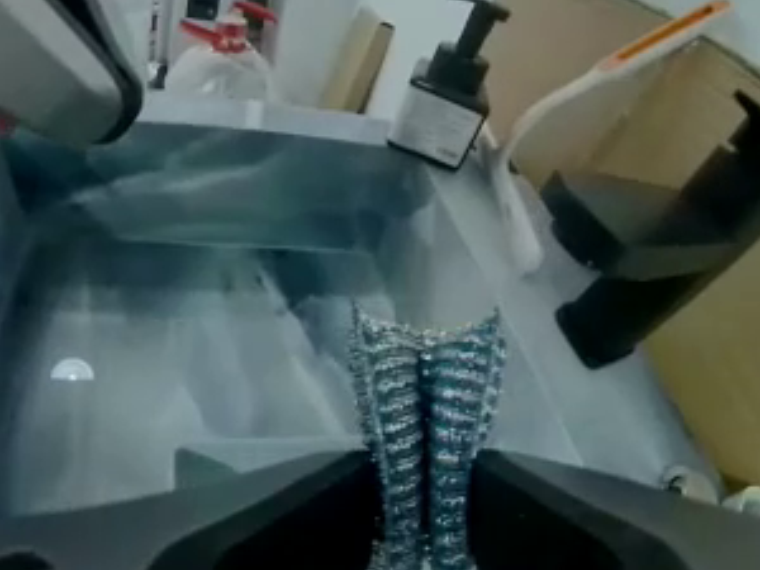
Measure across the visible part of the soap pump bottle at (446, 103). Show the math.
Real span ≈ 13.5 cm
Edges: (424, 159), (487, 1)
Span in the image = √((487 - 424)² + (159 - 1)²) = 170 px
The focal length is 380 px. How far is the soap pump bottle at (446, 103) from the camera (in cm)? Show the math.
Distance = focal length · real span / span in the image = 380 · 13.5 / 170 = 30.2 cm
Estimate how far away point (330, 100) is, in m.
0.991
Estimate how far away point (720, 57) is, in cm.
22.9
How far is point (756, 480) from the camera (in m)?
0.199
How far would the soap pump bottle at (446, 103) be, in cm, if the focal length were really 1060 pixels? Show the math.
Distance = focal length · real span / span in the image = 1060 · 13.5 / 170 = 84.2 cm
